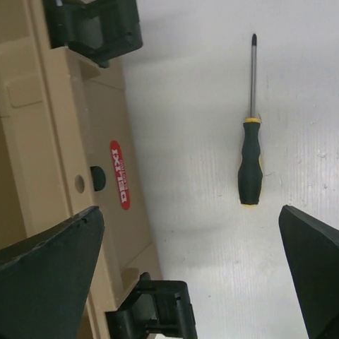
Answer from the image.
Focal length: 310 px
If the jaws kept going straight ahead, would they pass within 0.05 m of the large tan plastic bin at (64, 106)?
No.
Project the fingertip-to-large tan plastic bin at (64, 106) vector onto the approach axis: how long is it? Use m. A rough figure will do.
~0.10 m.
